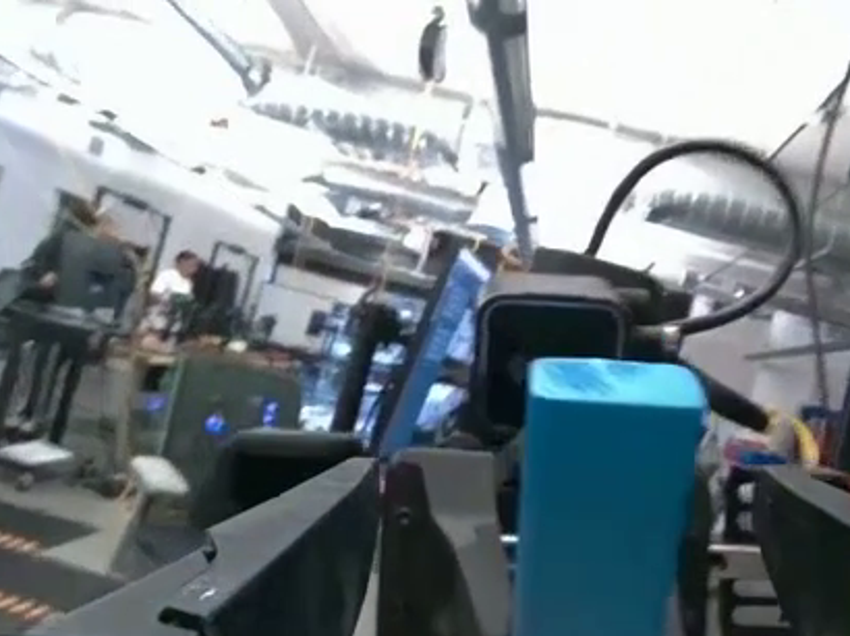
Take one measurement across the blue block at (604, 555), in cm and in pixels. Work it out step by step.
Physical size ≈ 2.4 cm
Edges: (518, 549), (676, 561)
Size in the image = √((676 - 518)² + (561 - 549)²) = 158 px
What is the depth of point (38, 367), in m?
3.83
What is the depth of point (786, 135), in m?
3.89
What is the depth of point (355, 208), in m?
4.74
